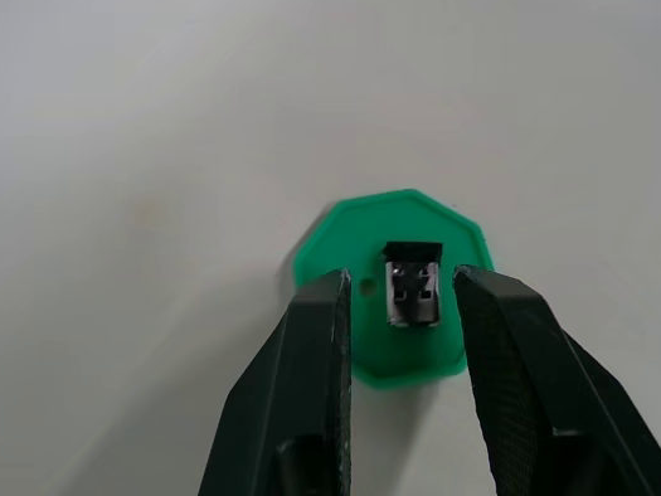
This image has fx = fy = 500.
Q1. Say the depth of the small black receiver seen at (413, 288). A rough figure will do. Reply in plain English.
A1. From where the picture was taken, the small black receiver seen at (413, 288) is about 4 inches away.

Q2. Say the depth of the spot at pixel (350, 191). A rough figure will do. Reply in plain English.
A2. From where the picture was taken, the spot at pixel (350, 191) is about 5 inches away.

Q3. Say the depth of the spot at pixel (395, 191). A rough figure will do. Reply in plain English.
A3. From where the picture was taken, the spot at pixel (395, 191) is about 5 inches away.

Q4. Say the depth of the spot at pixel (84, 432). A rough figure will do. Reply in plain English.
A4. From where the picture was taken, the spot at pixel (84, 432) is about 4 inches away.

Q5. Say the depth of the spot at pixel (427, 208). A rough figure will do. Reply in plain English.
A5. From where the picture was taken, the spot at pixel (427, 208) is about 5 inches away.

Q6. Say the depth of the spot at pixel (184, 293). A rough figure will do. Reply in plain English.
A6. From where the picture was taken, the spot at pixel (184, 293) is about 5 inches away.

